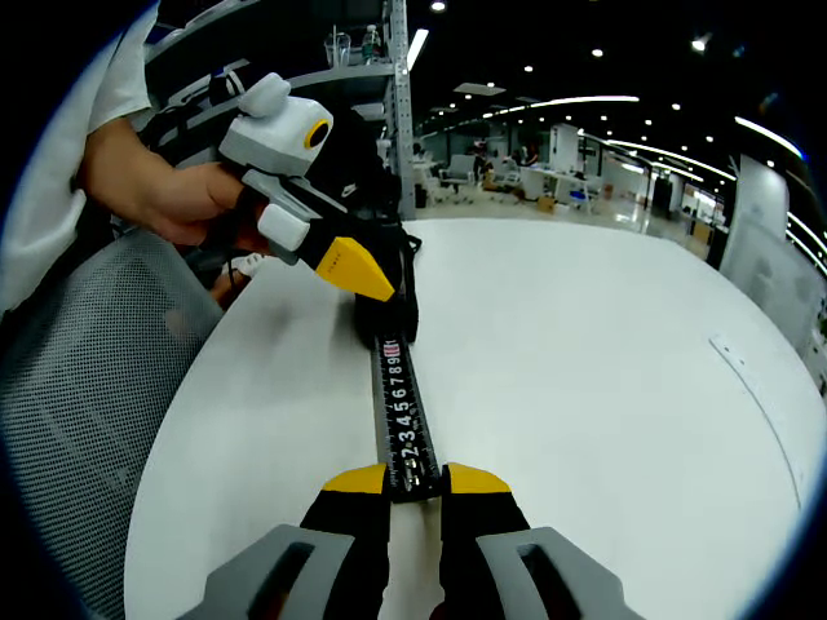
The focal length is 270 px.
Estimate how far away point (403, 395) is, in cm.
15.1
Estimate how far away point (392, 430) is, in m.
0.128
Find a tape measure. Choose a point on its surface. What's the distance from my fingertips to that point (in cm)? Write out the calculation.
Where the fingertips would meet: at (425, 452), depth: about 12.5 cm
Tape measure: at (401, 413), depth: about 13.9 cm
Ahead = object depth - fingertip depth = 13.9 - 12.5 = 1.4 cm
Right of the fingertips: about -1.3 cm
Down from the fingertips: about -1.6 cm
Distance = sqrt(ahead^2 + right^2 + down^2) = sqrt(1.4^2 + (-1.3)^2 + (-1.6)^2) = 2.5 cm
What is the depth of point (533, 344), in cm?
20.5
